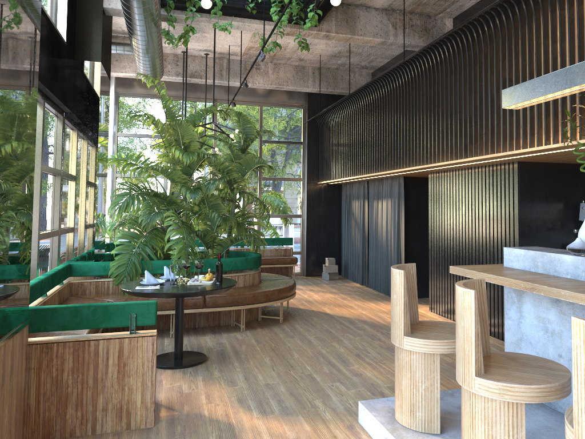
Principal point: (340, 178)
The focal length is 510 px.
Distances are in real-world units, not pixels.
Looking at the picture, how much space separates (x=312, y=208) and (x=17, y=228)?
8.27m

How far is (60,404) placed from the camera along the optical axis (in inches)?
130

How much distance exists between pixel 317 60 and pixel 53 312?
7690mm

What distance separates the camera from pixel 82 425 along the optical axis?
333 centimetres

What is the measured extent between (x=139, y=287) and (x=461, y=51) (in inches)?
165

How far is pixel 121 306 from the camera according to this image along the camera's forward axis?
11.4 ft

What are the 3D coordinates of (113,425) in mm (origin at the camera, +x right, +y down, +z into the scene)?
(-1516, 1649, 3393)

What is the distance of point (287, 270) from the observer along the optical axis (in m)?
11.0

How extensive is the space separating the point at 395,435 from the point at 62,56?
16.5 feet

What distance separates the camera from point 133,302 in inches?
139

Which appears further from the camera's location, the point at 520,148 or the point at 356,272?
the point at 356,272

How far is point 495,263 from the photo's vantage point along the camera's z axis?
5.93m

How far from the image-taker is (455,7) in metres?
7.45

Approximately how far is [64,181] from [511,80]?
5.17 m

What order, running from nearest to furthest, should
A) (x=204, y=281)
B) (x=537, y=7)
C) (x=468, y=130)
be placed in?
(x=537, y=7), (x=204, y=281), (x=468, y=130)

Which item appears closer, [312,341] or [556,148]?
[556,148]

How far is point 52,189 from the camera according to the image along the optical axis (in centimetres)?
585

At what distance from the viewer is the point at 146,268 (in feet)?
20.2

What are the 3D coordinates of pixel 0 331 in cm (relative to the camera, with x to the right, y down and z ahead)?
(-184, 83, 274)

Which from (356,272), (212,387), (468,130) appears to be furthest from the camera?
(356,272)

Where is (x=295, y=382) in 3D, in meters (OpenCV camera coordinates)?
(-0.39, 1.75, 4.36)

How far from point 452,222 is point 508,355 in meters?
4.18
